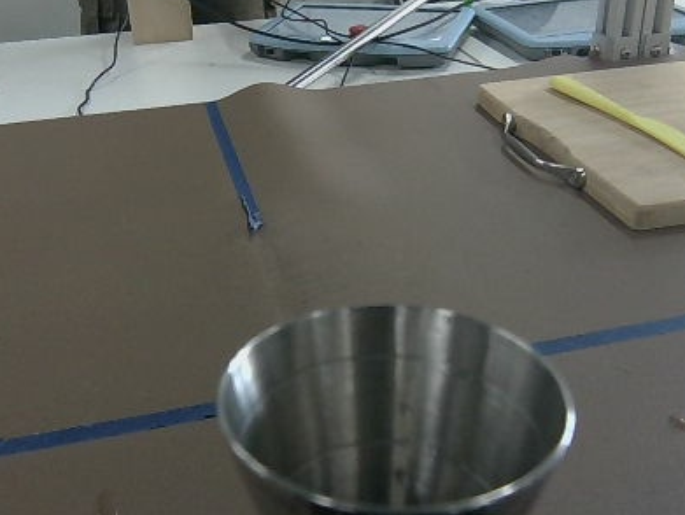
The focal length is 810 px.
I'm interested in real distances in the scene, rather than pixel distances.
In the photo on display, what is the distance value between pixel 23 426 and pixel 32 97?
31.34 inches

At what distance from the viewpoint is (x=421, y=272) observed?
0.449 meters

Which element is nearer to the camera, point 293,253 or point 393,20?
point 293,253

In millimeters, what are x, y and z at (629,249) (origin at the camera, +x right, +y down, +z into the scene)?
(162, -5, 464)

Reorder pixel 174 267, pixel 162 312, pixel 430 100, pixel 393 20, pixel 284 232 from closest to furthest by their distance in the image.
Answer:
pixel 162 312, pixel 174 267, pixel 284 232, pixel 430 100, pixel 393 20

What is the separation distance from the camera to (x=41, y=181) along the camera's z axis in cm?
56.2

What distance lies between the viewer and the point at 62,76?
1121mm

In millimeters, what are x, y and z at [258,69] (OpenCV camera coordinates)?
(-117, -263, 1122)

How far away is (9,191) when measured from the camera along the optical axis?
549 mm

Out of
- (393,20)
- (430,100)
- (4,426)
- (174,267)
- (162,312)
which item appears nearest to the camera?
(4,426)

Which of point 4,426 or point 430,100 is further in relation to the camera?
point 430,100

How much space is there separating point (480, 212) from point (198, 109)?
0.286 meters

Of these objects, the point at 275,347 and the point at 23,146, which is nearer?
the point at 275,347

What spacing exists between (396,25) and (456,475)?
103.0 cm

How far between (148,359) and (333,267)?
0.393ft

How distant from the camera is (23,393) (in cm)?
36.7

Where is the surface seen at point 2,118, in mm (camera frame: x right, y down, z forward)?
(-417, -171, 981)

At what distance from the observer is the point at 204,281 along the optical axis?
446mm

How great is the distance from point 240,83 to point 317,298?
705 mm

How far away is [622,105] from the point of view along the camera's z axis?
61.9 centimetres

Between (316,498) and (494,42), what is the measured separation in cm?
110.1

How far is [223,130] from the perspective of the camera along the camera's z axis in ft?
2.097

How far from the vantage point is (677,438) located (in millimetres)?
335
